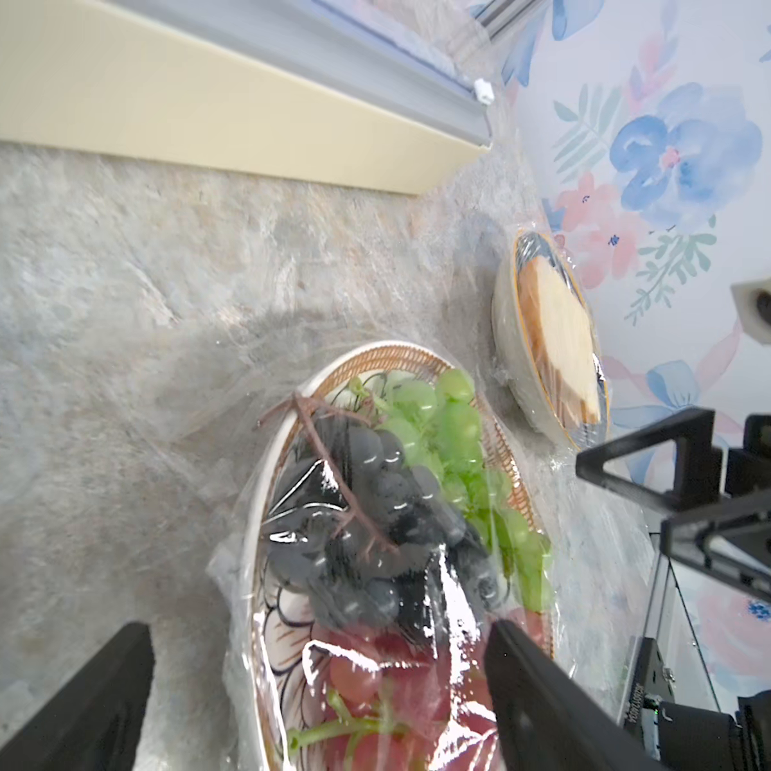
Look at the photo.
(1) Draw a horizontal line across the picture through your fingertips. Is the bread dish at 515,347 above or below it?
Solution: Above
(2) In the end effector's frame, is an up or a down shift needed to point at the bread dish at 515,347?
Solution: down
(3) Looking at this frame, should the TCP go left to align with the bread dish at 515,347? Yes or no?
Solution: No
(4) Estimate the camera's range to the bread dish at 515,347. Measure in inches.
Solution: 13.0
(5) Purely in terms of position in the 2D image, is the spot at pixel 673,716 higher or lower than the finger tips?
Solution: Lower
